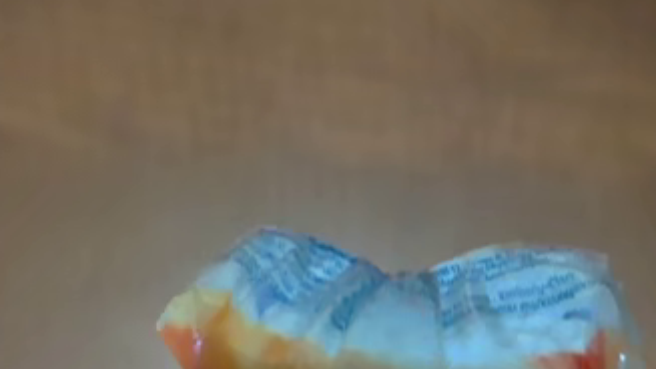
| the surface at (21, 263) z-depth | 37 cm |
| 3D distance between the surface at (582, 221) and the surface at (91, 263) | 26 cm |
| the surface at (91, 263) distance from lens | 36 cm |
